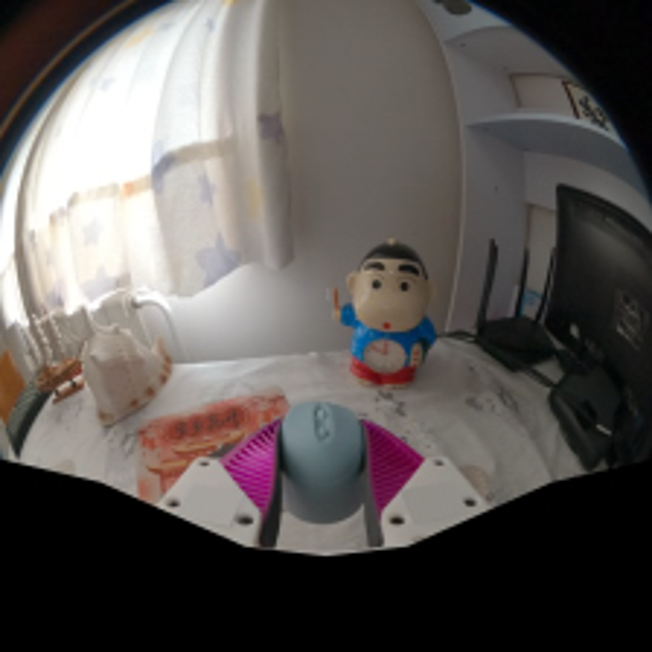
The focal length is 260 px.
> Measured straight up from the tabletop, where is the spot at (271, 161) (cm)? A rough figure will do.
Its height is 36 cm.
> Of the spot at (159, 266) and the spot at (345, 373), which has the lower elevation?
The spot at (345, 373) is lower.
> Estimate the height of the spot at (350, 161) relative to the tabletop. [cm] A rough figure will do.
Its height is 36 cm.
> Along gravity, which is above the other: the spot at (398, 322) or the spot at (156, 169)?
The spot at (156, 169) is higher.
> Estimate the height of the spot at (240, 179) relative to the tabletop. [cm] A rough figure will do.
It's 34 cm up.
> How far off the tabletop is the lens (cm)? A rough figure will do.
It's 29 cm up.
